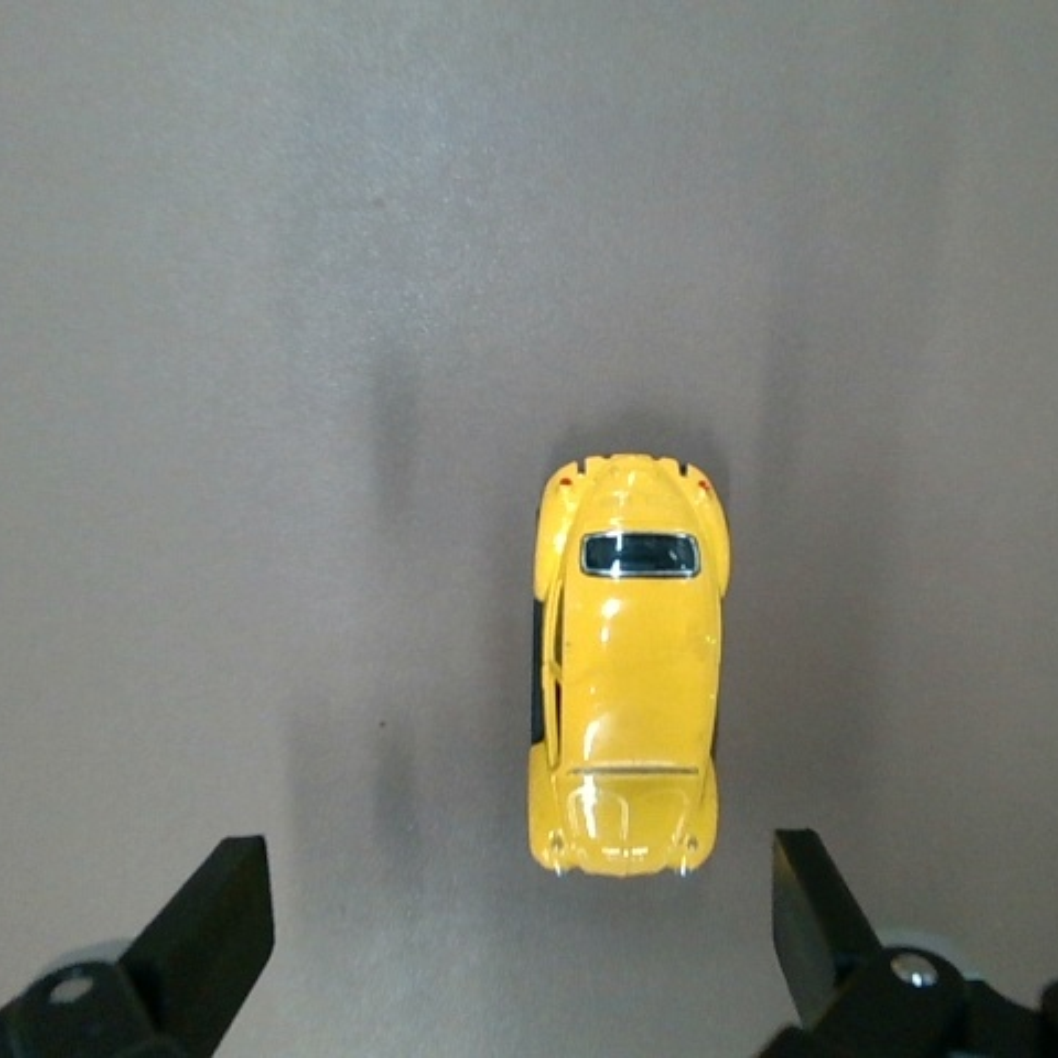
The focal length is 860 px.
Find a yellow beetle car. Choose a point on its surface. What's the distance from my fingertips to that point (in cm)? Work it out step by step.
Where the fingertips would meet: at (524, 843), depth ≈ 16.4 cm
Yellow beetle car: at (631, 527), depth ≈ 19.6 cm
Forward = object depth - fingertip depth = 19.6 - 16.4 = 3.2 cm
Right of the fingertips ≈ 2.2 cm
Down from the fingertips ≈ -6.1 cm
Distance = √(forward² + right² + down²) = √(3.2² + 2.2² + (-6.1)²) = 7.2 cm
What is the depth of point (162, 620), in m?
0.22
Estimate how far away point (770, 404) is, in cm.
22.2
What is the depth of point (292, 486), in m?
0.22
